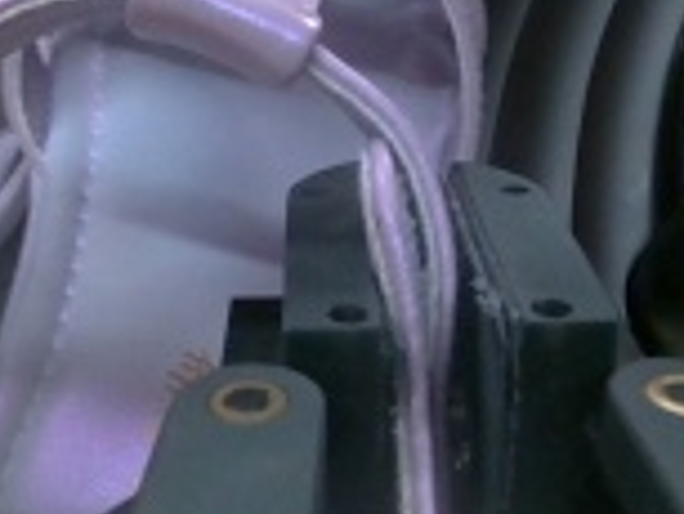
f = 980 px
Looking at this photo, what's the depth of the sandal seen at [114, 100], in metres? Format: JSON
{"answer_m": 0.119}
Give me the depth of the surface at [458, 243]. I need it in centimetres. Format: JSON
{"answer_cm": 9.5}
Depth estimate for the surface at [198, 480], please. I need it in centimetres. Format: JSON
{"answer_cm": 6.3}
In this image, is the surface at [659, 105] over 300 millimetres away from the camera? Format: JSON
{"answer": false}
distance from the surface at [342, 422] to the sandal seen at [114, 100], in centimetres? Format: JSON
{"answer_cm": 5.8}
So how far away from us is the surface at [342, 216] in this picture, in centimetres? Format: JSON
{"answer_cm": 10.0}
